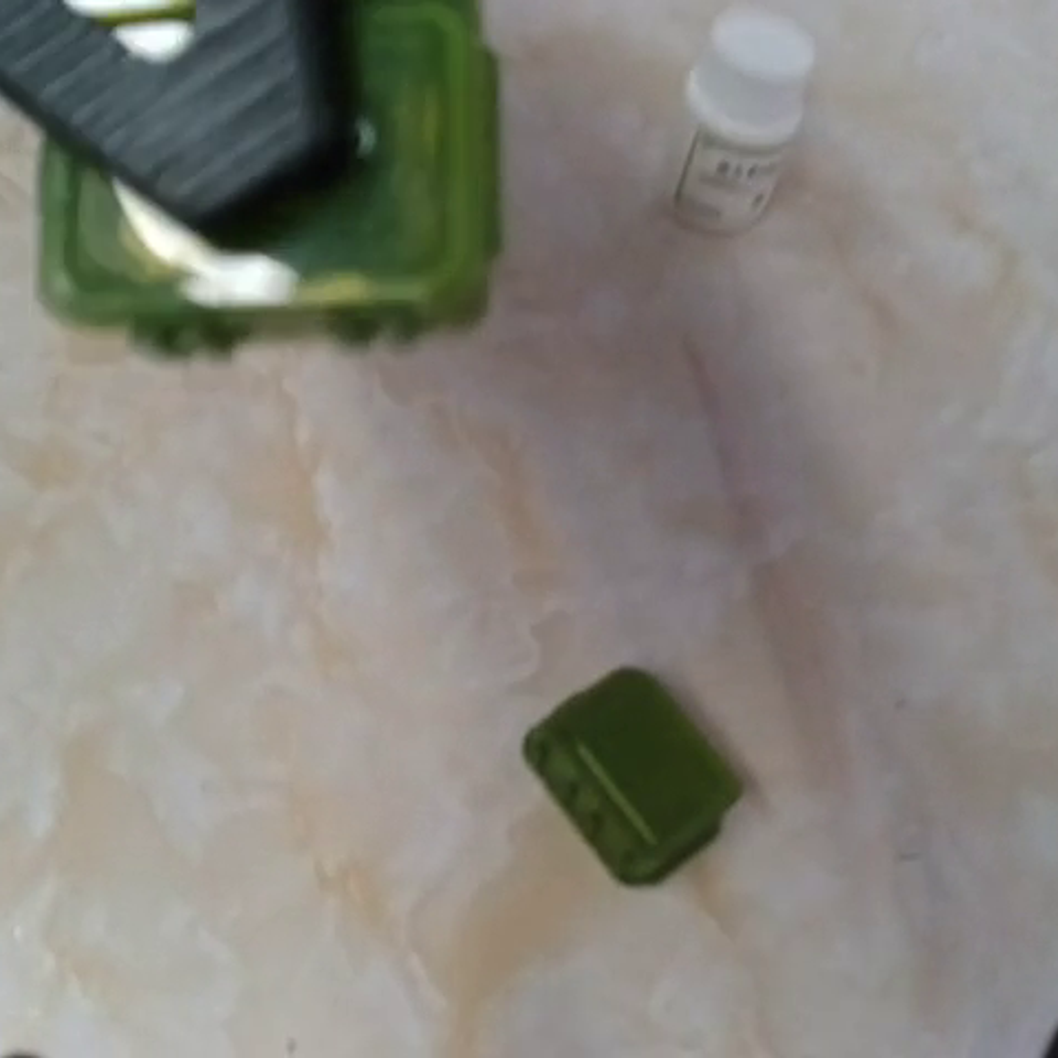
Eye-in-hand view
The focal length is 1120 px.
So to get the bottle near 748,82 to the green container near 395,247, are we moving it closer to the camera or farther from the camera? Closer
So if the green container near 395,247 were to go to where the separate small green box near 640,781 is, what's that move in the camera's left/right, up/down and forward/back? I need it in cm. Right by 3.2 cm / down by 7.3 cm / forward by 12.3 cm
Suppose the fingers open to 2 cm. Is the separate small green box near 640,781 too wide to slip between them? Yes
To put the green container near 395,247 where the bottle near 748,82 is, should it go right or left in the photo? Right
To put the separate small green box near 640,781 at the bottle near 748,82, which way in the frame must it move? Answer with up or down. Up
